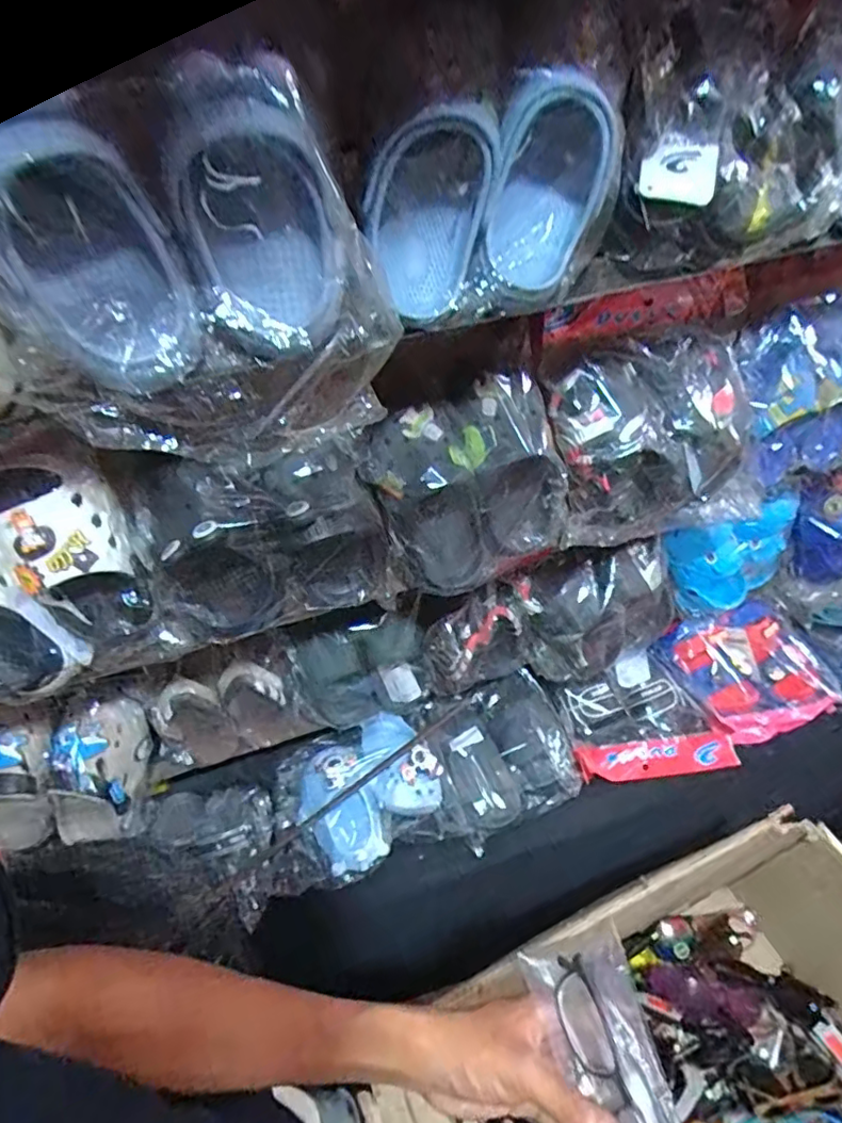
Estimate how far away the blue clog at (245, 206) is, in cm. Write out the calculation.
Endpoints: (206, 53), (309, 353)
Actual size: about 16.8 cm
Size in the image = sqrt((309 - 206)^2 + (353 - 53)^2) = 317 px
Focal length: about 600 px
Distance = focal length * actual size / size in the image = 600 * 16.8 / 317 = 31.8 cm
